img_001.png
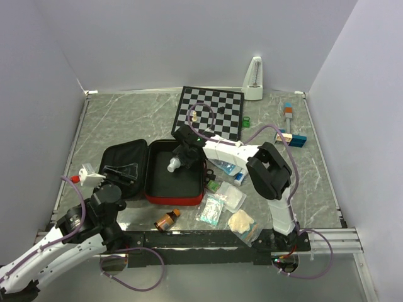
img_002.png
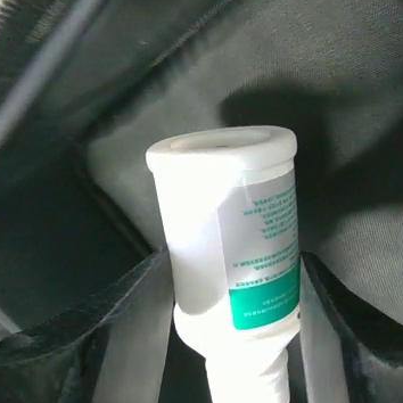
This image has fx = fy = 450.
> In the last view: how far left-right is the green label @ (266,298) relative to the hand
Right: 0.4 inches
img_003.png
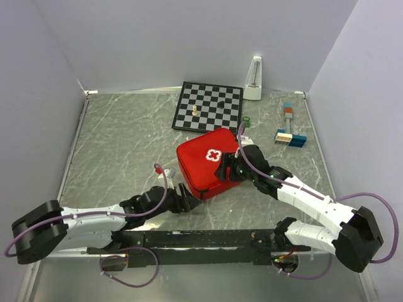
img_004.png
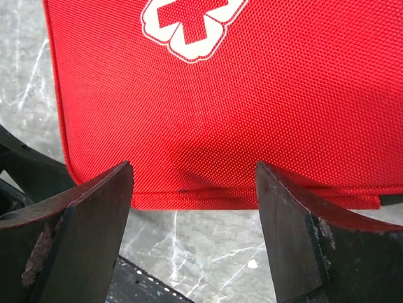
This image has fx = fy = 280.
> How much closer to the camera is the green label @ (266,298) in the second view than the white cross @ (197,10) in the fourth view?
0.8 inches
